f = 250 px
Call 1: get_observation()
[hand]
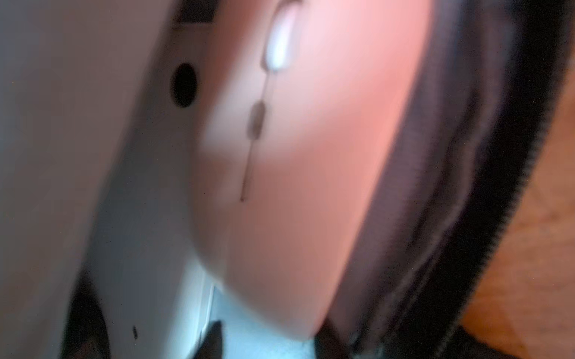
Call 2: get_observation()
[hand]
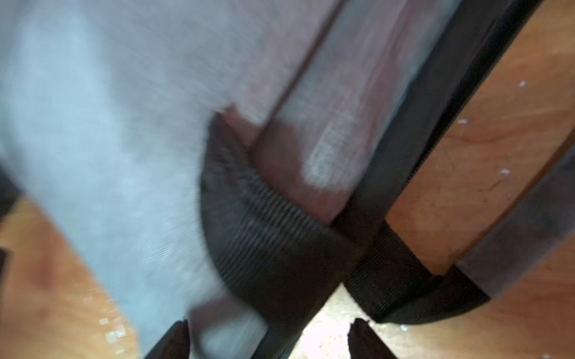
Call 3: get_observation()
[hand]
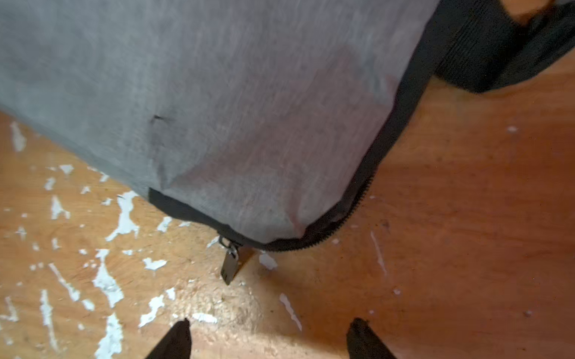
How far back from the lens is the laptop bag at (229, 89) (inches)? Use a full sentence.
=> In this image, the depth of the laptop bag at (229, 89) is roughly 3.7 in.
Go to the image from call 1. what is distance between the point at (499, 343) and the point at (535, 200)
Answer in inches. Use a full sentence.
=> Going straight from the point at (499, 343) to the point at (535, 200) covers 1.5 in.
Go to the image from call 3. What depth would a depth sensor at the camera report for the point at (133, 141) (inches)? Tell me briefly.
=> The depth at the point at (133, 141) is 3.6 in.
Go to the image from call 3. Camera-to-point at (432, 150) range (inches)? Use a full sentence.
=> From the look of it, the point at (432, 150) is 4.8 in from the camera.
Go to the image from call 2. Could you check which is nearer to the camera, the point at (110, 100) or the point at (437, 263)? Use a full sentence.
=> Comparing how far the point at (110, 100) and the point at (437, 263) are from the camera, the nearer is the point at (110, 100).
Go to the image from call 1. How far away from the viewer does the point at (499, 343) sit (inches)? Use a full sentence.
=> The camera is separated from the point at (499, 343) by 2.8 in.
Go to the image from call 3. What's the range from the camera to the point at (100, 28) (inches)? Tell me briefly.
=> The point at (100, 28) is at a depth of 3.6 in.
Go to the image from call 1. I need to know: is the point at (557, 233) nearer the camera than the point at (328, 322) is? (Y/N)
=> Y
